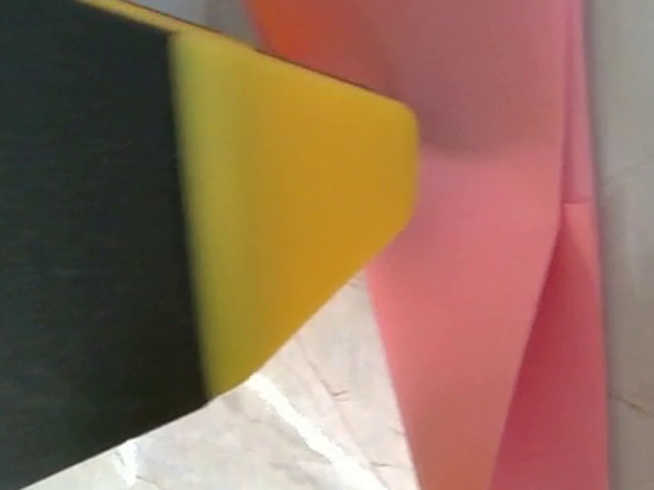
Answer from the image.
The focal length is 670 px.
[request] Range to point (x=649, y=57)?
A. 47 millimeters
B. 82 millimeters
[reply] B. 82 millimeters
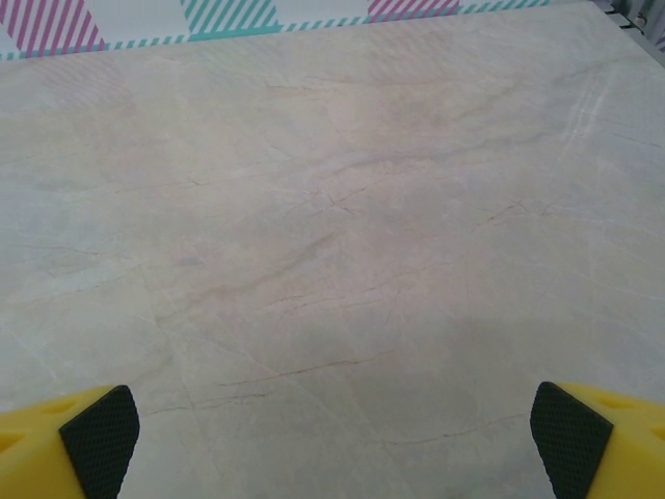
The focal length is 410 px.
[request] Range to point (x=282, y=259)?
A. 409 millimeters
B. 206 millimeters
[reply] B. 206 millimeters
